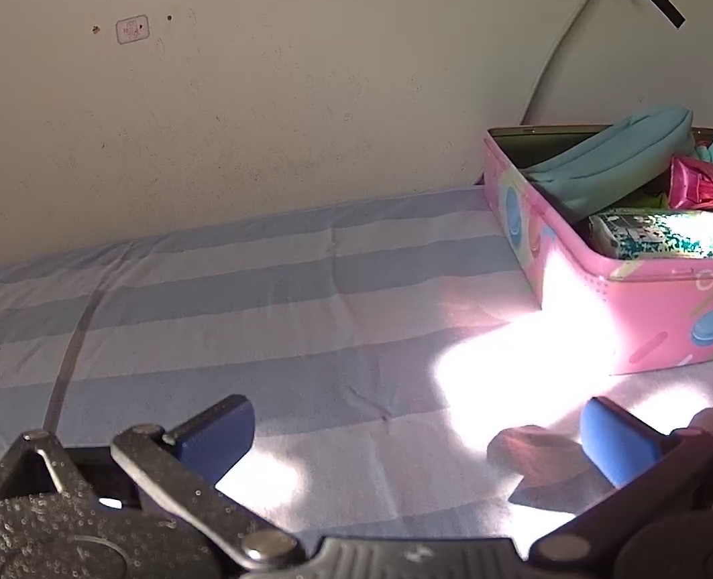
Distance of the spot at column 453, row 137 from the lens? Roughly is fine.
approx. 20 inches
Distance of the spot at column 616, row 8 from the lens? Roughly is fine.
approx. 17 inches
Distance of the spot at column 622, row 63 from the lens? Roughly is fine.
approx. 18 inches
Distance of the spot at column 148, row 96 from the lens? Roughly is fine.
approx. 17 inches
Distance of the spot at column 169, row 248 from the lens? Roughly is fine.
approx. 18 inches
